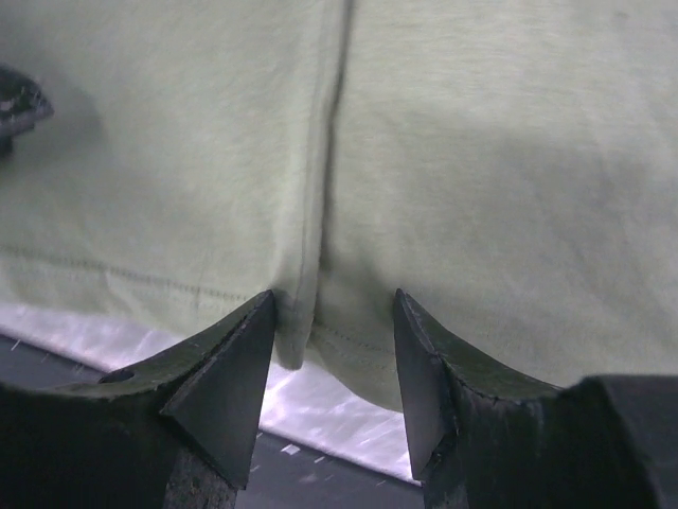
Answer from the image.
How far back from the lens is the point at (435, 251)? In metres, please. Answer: 0.139 metres
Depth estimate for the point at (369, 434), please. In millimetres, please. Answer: 175 millimetres
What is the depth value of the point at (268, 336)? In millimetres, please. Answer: 140 millimetres
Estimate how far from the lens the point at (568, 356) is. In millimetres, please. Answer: 141 millimetres
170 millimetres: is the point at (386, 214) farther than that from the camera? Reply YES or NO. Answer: NO
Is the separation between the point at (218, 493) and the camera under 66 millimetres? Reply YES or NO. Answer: NO
